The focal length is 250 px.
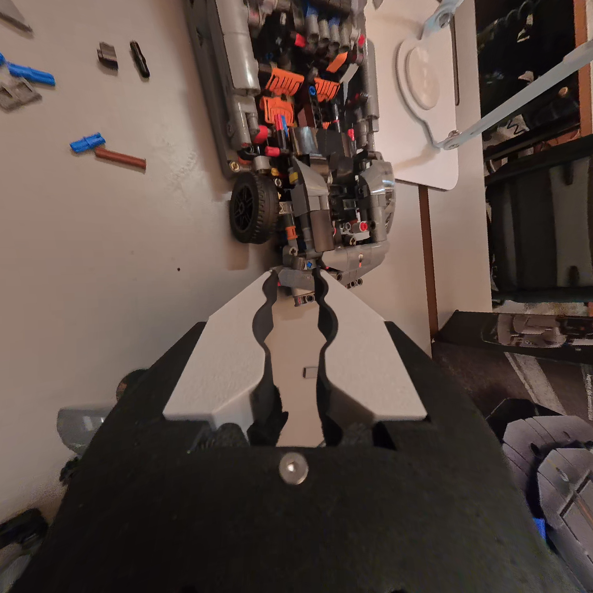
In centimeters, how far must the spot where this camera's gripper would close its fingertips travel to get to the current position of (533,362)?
23.9

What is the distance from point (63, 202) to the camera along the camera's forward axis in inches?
5.08

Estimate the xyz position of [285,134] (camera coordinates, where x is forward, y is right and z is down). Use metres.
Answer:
(0.154, -0.007, -0.100)

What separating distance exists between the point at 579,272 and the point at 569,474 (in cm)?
94.8

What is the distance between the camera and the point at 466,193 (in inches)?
13.97

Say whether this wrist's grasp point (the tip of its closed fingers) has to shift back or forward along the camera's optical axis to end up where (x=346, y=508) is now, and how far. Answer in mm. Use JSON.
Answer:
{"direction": "back", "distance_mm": 108}

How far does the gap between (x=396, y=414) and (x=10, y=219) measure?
0.184 metres

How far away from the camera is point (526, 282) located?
924mm

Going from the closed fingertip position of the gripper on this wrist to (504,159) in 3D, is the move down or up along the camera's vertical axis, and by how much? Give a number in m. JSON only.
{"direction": "up", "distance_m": 1.106}

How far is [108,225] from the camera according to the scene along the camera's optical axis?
13.9 cm

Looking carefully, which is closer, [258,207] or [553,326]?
[258,207]

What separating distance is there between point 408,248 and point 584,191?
3.117ft

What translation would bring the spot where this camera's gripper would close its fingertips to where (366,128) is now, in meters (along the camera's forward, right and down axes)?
(0.040, 0.053, -0.115)

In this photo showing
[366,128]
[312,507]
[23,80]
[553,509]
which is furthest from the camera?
[553,509]

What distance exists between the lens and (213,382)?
2.78 inches

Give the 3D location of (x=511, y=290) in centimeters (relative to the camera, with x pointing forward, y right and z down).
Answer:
(96.4, 83.3, -2.5)

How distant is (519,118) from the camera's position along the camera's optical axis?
1.706m

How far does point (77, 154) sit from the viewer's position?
13.2 centimetres

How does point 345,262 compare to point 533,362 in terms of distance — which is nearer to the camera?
point 345,262

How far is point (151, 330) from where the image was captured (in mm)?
150

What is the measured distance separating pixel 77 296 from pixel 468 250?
17.02 inches

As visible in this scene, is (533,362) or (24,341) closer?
(24,341)

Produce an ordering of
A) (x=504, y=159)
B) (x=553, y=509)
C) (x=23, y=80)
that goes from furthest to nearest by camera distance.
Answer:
1. (x=504, y=159)
2. (x=553, y=509)
3. (x=23, y=80)

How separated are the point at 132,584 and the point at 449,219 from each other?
1.309 feet

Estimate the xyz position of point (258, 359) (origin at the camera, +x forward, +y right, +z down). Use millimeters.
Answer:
(78, -12, 20)

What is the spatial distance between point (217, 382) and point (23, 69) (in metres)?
0.175

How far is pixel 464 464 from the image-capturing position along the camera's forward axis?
0.054m
